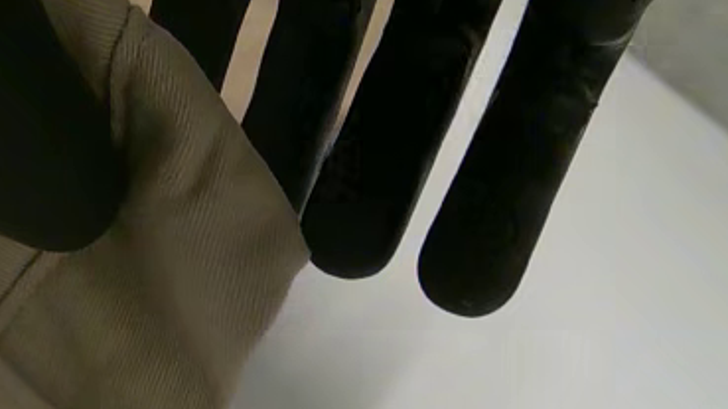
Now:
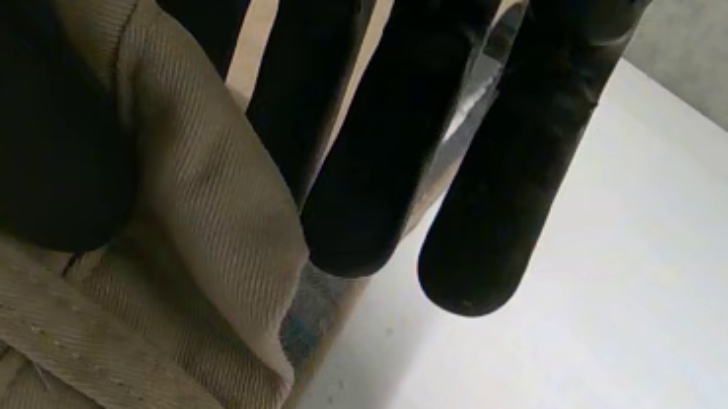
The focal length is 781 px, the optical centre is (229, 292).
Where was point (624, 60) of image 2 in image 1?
[625, 55]
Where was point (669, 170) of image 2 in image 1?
[639, 172]
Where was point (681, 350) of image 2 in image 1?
[590, 351]
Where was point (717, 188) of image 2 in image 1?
[689, 190]
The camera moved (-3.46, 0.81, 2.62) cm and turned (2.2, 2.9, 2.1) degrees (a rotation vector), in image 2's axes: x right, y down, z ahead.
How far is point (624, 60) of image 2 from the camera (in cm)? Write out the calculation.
In image 1: (625, 55)
Lens distortion: small
With the camera's turn undone = (625, 55) rotated by (-2.2, -2.9, -2.1) degrees = (565, 79)
Disparity in x = 565 - 624 = -59 px
Pixels from centre = 565 - 229 = 336 px
Depth = (focal length * move right - pixels from centre * move ahead) / disparity = (781 * (-3.46) - 336 * 2.62) / (-59) = (-2702.26 - 880.32) / (-59) = -3582.58 / (-59) = 60.7 cm
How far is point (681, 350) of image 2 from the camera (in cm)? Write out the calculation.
In image 1: (590, 351)
Lens distortion: small
With the camera's turn undone = (590, 351) rotated by (-2.2, -2.9, -2.1) degrees = (547, 367)
Disparity in x = 547 - 681 = -134 px
Pixels from centre = 547 - 229 = 318 px
Depth = (focal length * move right - pixels from centre * move ahead) / disparity = (781 * (-3.46) - 318 * 2.62) / (-134) = (-2702.26 - 833.16) / (-134) = -3535.42 / (-134) = 26.4 cm
